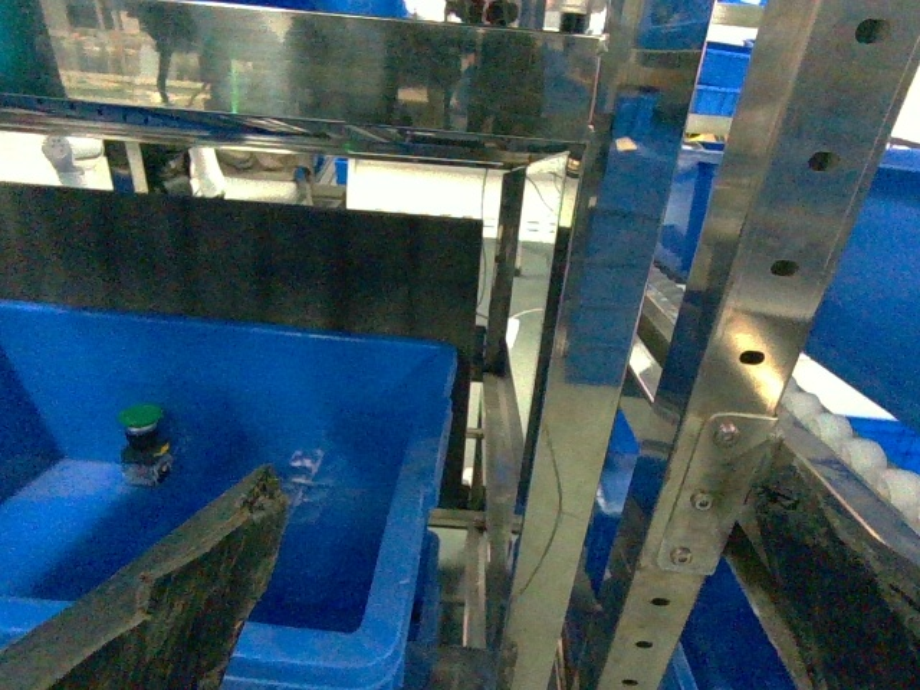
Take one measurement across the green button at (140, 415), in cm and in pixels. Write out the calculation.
Actual span ≈ 3.9 cm
Edge pixels: (118, 418), (162, 414)
Apparent span = sqrt((162 - 118)^2 + (418 - 414)^2) = 44 px
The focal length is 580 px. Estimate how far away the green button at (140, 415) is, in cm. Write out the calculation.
Distance from the camera = focal length * actual span / apparent span = 580 * 3.9 / 44 = 51.4 cm
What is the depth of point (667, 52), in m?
0.21
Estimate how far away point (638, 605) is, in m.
0.39
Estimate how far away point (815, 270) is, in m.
0.27
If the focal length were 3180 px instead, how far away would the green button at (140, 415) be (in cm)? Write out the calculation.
Distance from the camera = focal length * actual span / apparent span = 3180 * 3.9 / 44 = 281.9 cm
